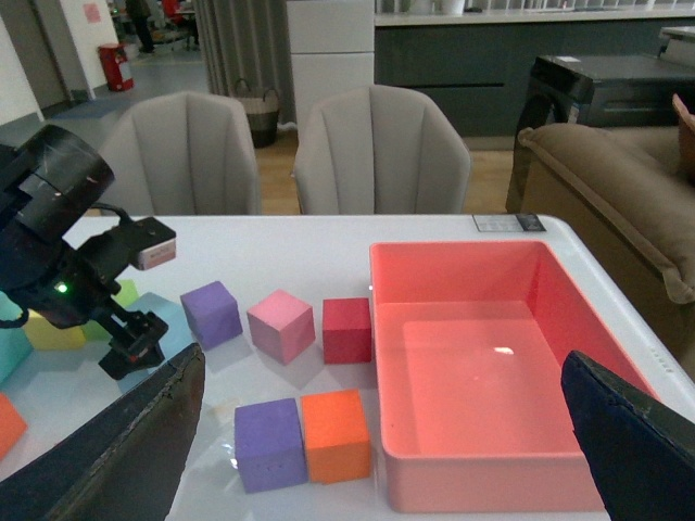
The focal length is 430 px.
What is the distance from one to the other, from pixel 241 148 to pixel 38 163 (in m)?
0.781

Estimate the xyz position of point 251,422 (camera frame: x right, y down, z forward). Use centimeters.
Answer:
(-9.2, 15.1, 41.3)

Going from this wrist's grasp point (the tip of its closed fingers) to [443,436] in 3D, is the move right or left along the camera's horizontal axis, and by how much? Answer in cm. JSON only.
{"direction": "right", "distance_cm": 9.6}

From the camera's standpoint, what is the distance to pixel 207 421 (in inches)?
19.35

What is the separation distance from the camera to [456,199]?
41.69 inches

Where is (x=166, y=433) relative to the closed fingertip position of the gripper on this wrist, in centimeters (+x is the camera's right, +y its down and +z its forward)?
(-4.2, 1.0, -1.8)

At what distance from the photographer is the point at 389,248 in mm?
610

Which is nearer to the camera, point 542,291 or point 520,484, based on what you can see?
point 520,484

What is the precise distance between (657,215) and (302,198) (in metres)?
0.832

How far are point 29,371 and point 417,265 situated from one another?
0.535 meters

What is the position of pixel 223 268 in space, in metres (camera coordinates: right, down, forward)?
(-0.218, 0.005, 0.758)

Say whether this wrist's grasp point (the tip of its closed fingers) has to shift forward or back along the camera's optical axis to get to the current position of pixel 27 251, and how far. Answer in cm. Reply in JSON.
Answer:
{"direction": "forward", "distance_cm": 21.6}

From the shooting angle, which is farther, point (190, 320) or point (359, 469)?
point (190, 320)

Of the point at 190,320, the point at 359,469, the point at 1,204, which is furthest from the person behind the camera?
the point at 190,320

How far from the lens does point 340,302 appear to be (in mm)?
572

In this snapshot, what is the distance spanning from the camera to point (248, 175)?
107.4 centimetres

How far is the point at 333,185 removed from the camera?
42.14 inches

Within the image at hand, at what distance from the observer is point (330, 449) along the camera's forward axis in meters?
0.398

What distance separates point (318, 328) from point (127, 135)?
0.809 meters

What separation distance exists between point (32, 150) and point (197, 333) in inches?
12.59

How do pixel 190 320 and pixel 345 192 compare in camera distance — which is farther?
pixel 345 192

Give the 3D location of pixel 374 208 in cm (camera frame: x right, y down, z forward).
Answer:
(6.8, -14.7, 112.5)

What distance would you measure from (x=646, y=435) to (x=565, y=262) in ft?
2.484

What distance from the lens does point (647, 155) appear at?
1290 millimetres

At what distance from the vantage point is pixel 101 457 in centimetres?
6.5

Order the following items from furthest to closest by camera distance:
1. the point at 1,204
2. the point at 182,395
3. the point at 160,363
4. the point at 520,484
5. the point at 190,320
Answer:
the point at 190,320
the point at 160,363
the point at 520,484
the point at 1,204
the point at 182,395

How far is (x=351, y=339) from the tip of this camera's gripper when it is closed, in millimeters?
444
